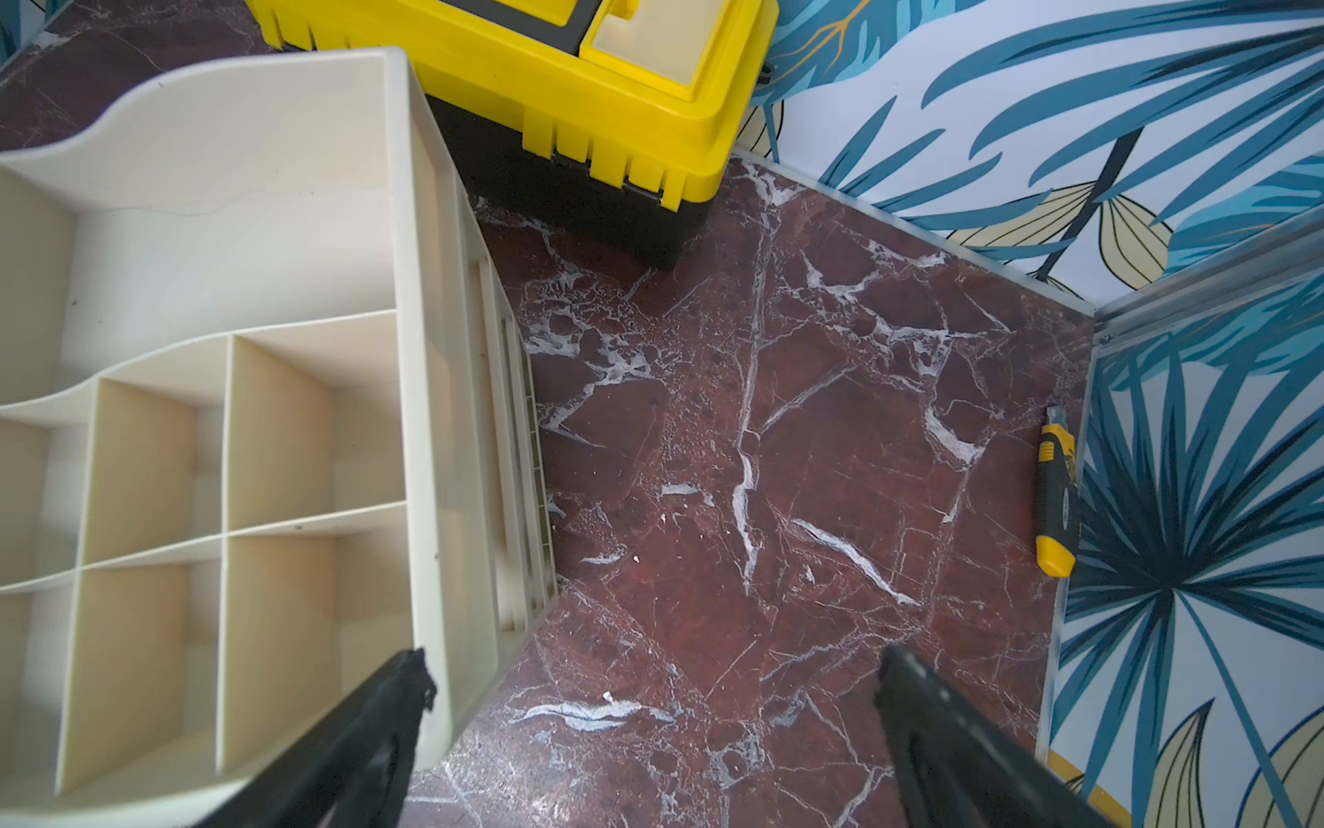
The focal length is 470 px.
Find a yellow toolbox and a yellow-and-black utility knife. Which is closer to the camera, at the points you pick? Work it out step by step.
Yellow toolbox: at (608, 87), depth ~ 29.6 cm
Yellow-and-black utility knife: at (1057, 495), depth ~ 43.3 cm
Compare the depths: 29.6 < 43.3
Closer: yellow toolbox
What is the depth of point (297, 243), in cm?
19.3
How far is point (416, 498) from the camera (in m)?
0.123
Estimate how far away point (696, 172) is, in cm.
31.5
